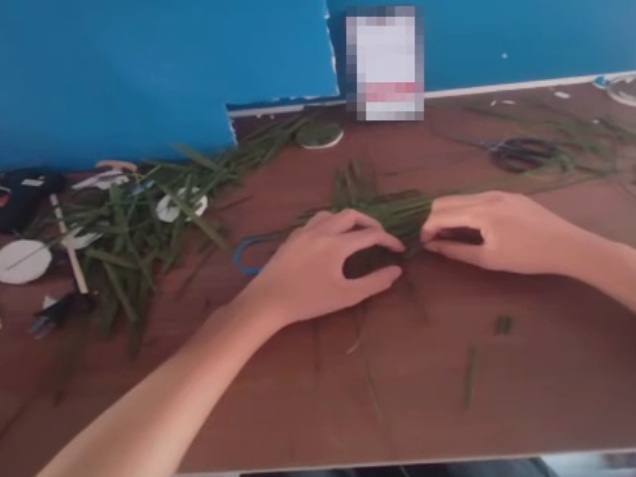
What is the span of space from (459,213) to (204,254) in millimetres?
239

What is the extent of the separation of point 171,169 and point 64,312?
0.696 feet

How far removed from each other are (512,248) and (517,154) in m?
0.19

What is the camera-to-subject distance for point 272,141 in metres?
0.56

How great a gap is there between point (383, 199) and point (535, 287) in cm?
17.4

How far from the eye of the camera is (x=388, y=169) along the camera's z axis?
498mm

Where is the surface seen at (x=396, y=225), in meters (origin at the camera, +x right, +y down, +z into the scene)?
(0.073, -0.016, 0.438)

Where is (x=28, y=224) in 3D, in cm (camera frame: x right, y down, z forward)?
(-30.1, -2.3, 53.0)

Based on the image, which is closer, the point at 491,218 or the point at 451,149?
the point at 491,218

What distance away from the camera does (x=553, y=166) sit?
45.8 cm

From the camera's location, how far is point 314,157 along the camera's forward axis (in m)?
0.53

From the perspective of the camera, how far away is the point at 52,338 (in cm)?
43.1

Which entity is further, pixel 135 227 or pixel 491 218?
pixel 135 227

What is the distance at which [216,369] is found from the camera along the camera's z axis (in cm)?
34.3

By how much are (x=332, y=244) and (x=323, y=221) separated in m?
0.04

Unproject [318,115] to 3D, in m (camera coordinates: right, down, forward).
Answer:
(0.001, -0.206, 0.581)

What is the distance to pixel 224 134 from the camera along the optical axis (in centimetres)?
53.7

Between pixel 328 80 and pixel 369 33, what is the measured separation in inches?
3.10

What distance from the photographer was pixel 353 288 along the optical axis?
1.238ft

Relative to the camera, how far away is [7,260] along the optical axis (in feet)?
1.53
